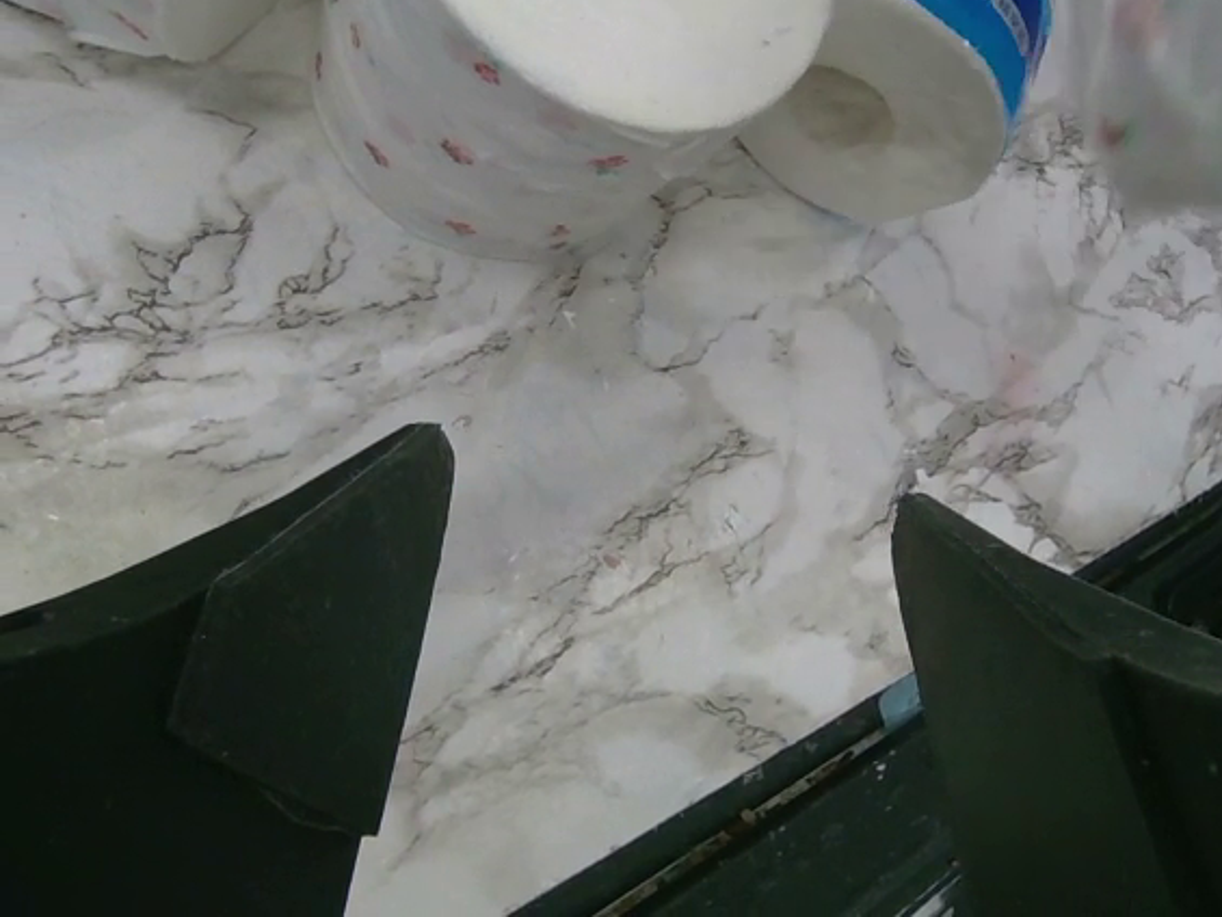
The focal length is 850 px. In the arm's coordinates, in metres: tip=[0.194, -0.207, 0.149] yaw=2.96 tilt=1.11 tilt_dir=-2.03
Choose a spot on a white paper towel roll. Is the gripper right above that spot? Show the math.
White paper towel roll: pixel (546, 46)
Spot straight below the gripper: (472, 530)
Gap right in the image ≈ -0.017 m (as if seen from straight overhead; perspective puts the point's pixel right of the landing spot)
Gap up in the image ≈ 0.094 m
Image right, in the arm's axes = (cos(yaw), sin(yaw)) = (cos(2.96), sin(2.96)) = (-0.984, 0.181)
Image up, in the arm's axes = (-sin(yaw), cos(yaw)) = (-0.181, -0.984)
Move = gap right × image right + gap up × image up = -0.017 × (-0.984, 0.181) + 0.094 × (-0.181, -0.984) = (0.000, -0.096) m
New position = tip + move = (0.194, -0.207) + (0.000, -0.096) = (0.194, -0.303) m
Distance to move = √(0.000² + (-0.096)²) = 0.096 m
Lined up (within 0.02 m)? 0.096 ≥ 0.02, so no
